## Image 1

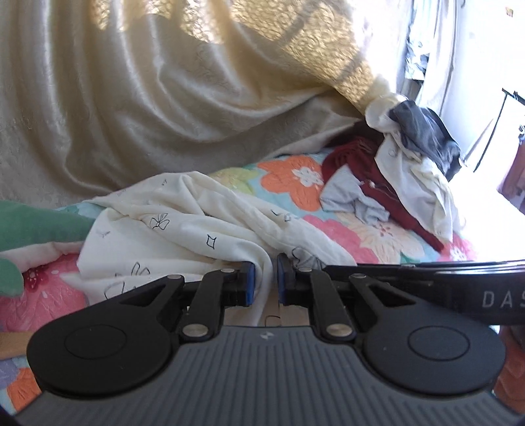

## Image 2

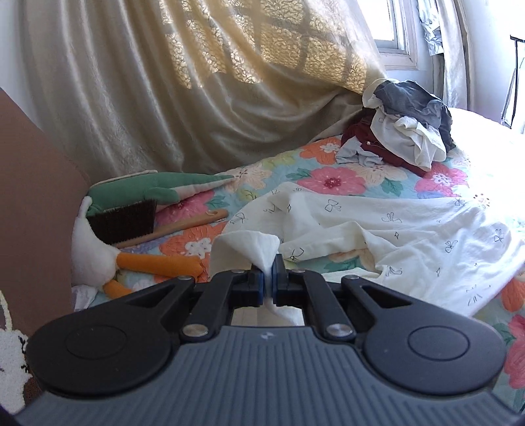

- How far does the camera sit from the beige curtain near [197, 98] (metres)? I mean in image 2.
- 0.717 m
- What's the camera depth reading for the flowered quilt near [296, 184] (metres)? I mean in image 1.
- 0.422 m
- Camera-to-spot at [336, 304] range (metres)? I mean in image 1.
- 0.071 m
